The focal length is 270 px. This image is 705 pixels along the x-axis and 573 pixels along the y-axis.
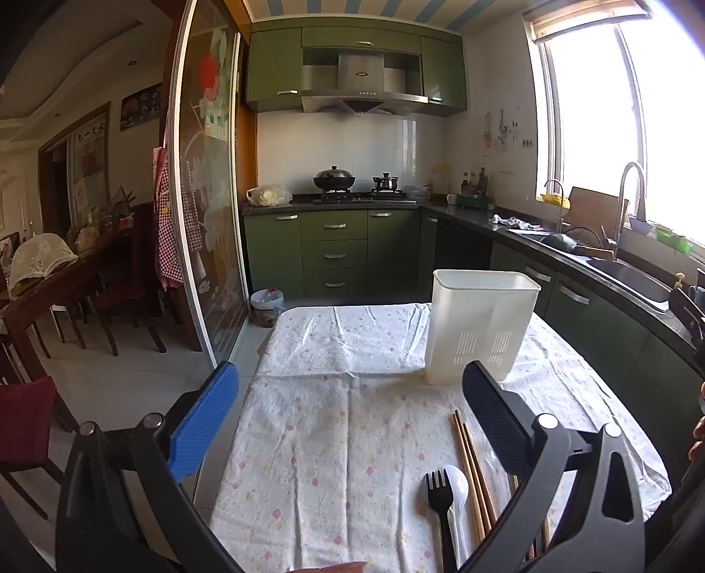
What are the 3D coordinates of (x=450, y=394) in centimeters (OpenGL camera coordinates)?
(14.1, -14.8, -34.1)

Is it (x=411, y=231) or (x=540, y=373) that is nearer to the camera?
(x=540, y=373)

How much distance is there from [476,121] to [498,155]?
410mm

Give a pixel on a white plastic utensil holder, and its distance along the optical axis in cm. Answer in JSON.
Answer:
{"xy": [480, 324], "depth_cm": 31.0}

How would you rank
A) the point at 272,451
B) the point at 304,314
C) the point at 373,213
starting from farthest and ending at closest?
the point at 373,213 > the point at 304,314 > the point at 272,451

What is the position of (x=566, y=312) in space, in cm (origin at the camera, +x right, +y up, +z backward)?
(67.9, -7.5, -64.8)

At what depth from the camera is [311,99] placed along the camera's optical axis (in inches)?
62.72

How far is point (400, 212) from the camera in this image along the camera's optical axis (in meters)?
1.864

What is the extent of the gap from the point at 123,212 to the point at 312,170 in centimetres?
184.3

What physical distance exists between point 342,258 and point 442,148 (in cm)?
147.6

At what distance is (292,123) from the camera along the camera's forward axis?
198.9 centimetres

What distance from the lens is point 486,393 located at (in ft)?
0.274

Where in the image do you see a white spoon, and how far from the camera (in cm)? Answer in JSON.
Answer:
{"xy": [456, 489], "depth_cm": 20.6}

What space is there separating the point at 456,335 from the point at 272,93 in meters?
2.064

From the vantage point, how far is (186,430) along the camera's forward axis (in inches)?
2.52

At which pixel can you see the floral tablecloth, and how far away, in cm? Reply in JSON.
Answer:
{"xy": [344, 423], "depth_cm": 30.5}

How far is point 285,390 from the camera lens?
0.359 m

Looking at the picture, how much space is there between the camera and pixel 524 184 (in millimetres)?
1410

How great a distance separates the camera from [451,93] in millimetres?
1666

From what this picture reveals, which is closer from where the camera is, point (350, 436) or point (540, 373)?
point (350, 436)
